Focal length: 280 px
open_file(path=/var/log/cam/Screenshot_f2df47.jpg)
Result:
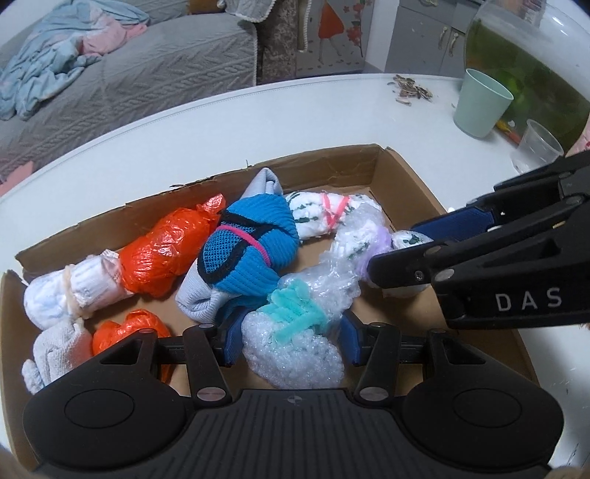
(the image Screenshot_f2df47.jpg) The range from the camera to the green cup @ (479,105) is 25.9 cm.
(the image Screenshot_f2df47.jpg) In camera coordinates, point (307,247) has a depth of 19.4 cm.
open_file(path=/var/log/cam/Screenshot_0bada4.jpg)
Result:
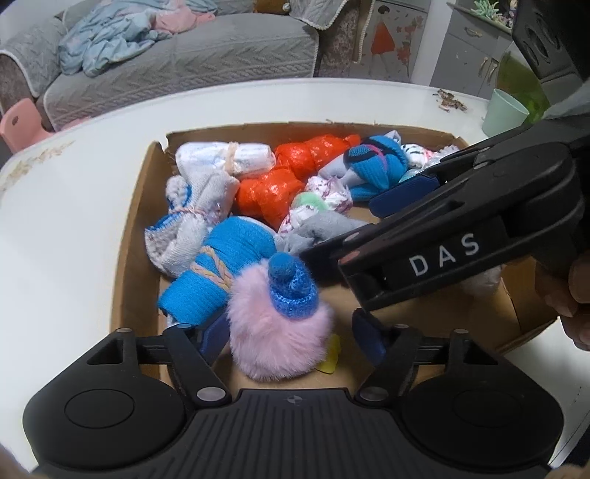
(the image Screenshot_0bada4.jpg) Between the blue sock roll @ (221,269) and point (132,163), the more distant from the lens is point (132,163).
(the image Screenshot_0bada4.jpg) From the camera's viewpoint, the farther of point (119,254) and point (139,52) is point (139,52).
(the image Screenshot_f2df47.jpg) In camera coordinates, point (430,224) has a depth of 14.9 cm.
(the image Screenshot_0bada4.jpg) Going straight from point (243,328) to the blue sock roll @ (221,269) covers 3.9 cm.
